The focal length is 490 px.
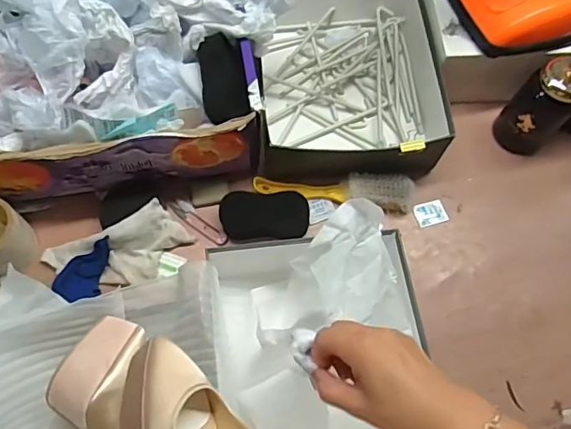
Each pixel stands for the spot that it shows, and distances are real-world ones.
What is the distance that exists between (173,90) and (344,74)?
1.009 feet

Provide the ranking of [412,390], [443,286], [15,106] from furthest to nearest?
[443,286] → [15,106] → [412,390]

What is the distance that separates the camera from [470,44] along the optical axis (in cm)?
72.4

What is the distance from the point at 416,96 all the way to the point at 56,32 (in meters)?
0.534

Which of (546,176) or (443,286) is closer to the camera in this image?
(443,286)

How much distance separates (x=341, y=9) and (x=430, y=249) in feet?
1.382

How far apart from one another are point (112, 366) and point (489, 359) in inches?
18.87

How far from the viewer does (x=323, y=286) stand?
0.556 m

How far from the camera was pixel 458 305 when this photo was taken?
68.6 cm

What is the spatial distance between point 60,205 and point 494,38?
0.659 meters

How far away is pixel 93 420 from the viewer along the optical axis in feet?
1.697

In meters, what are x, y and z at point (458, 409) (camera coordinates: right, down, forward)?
(0.124, 0.142, 0.359)

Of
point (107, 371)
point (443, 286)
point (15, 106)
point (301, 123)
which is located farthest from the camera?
point (301, 123)

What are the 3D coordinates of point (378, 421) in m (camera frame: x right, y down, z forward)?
(0.070, 0.160, 0.374)

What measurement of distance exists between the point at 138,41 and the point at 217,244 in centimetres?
29.6

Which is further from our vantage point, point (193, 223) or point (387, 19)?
point (387, 19)

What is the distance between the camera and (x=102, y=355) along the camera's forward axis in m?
0.536

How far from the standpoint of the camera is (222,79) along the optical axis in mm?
636

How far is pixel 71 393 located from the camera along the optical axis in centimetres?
51.8

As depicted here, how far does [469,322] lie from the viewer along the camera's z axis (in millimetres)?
675

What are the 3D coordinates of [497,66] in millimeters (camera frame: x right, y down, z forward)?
(296, -207, 729)

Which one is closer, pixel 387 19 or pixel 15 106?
pixel 15 106

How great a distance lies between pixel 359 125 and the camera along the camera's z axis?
79.6cm
